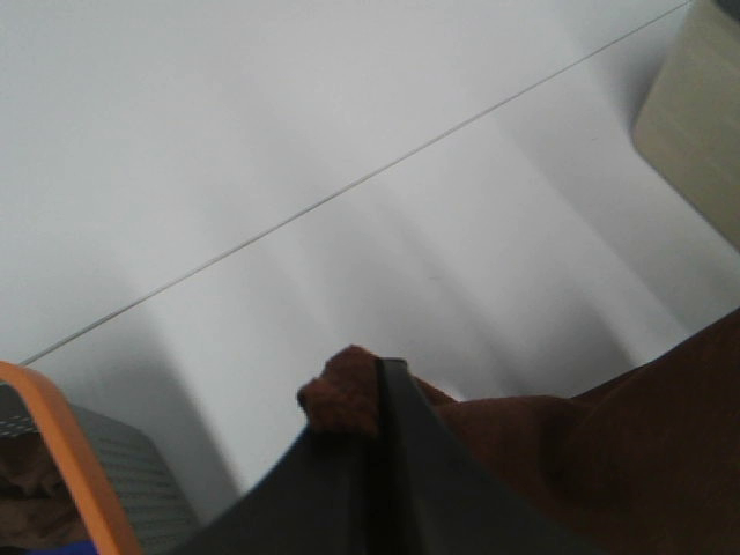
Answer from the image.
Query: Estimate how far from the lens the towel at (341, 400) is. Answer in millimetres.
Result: Close to 96 mm.
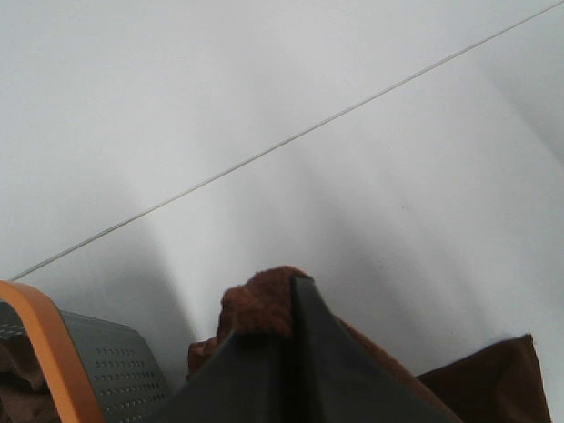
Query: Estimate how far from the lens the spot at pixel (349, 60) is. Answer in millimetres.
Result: Close to 509 mm.
